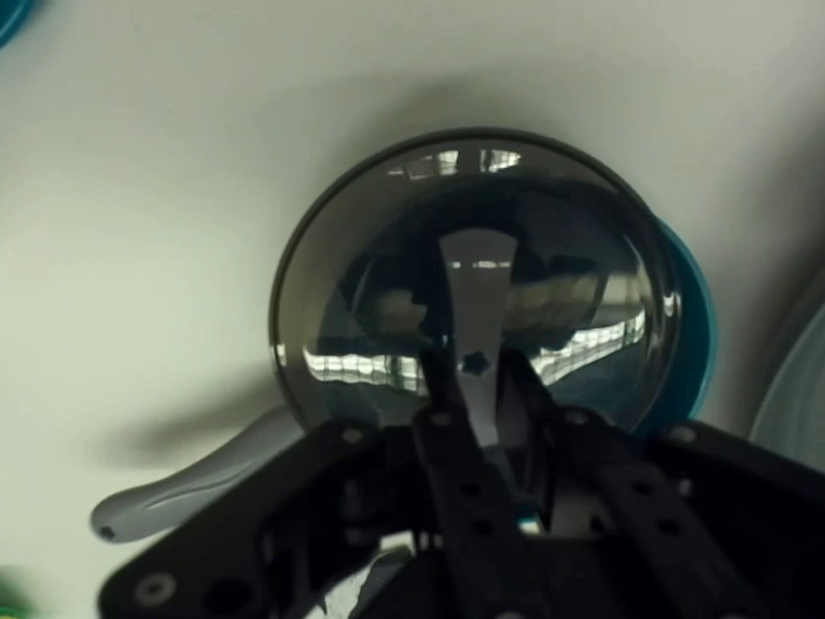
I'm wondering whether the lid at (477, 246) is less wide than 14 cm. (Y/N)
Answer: Y
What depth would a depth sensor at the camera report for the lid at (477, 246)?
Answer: 16.9 cm
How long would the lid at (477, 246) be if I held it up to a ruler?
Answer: 10.9 cm
